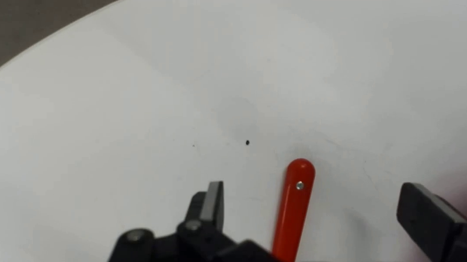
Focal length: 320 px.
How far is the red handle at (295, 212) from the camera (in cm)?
20.9
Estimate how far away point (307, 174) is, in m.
0.20
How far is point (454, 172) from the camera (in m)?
0.21
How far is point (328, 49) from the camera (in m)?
0.21
